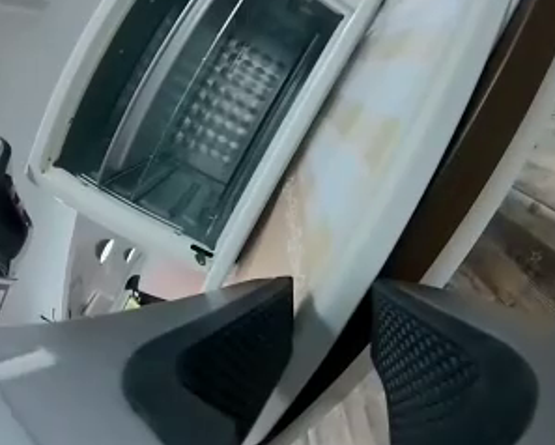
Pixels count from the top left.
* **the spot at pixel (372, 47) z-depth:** 22.7 cm
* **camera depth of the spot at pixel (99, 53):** 25.3 cm
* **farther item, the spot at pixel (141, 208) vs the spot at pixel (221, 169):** the spot at pixel (221, 169)
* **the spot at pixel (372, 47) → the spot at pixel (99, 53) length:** 29.2 cm
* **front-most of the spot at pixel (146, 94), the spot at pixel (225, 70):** the spot at pixel (146, 94)
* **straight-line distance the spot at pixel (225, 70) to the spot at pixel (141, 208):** 30.4 cm
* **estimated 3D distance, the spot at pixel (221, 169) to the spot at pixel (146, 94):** 26.7 cm
